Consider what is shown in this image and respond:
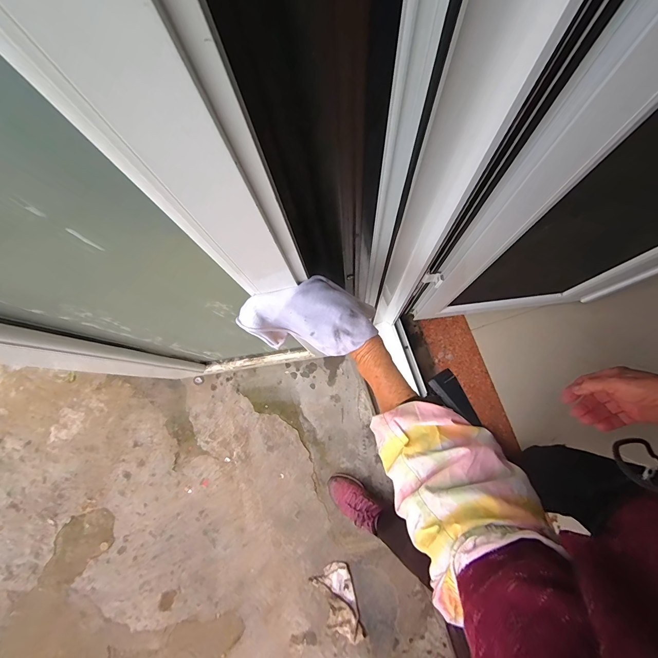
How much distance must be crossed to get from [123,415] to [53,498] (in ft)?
1.095

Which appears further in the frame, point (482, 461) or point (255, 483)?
point (255, 483)

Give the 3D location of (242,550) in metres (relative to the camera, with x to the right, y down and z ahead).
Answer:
(-0.270, 0.694, 1.017)

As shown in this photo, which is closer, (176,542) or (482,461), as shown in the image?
(482,461)

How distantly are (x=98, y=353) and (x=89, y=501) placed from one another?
810mm

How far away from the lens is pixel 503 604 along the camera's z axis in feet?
0.601

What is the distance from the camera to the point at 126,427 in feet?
3.561

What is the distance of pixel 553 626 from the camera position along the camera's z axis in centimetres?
15.9

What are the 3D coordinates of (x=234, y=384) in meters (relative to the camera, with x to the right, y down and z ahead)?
(-0.321, 0.187, 1.096)

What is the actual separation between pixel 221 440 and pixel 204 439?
0.057m

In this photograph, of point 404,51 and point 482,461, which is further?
point 482,461

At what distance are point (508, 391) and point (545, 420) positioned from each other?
13.0 cm

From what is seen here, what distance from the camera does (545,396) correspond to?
101.8cm

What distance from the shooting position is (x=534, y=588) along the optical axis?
0.178 meters

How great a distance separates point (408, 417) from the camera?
1.038ft

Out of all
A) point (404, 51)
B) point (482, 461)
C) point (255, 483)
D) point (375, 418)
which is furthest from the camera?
point (255, 483)

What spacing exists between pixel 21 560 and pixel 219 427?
73.2 centimetres

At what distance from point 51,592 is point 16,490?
333 millimetres

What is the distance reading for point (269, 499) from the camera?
1.016 meters

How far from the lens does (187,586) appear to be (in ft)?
3.299

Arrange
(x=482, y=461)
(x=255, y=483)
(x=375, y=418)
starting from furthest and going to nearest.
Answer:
1. (x=255, y=483)
2. (x=375, y=418)
3. (x=482, y=461)

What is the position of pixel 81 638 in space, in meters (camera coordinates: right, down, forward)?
(-0.754, 0.943, 0.987)

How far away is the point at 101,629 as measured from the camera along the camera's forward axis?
3.280 ft
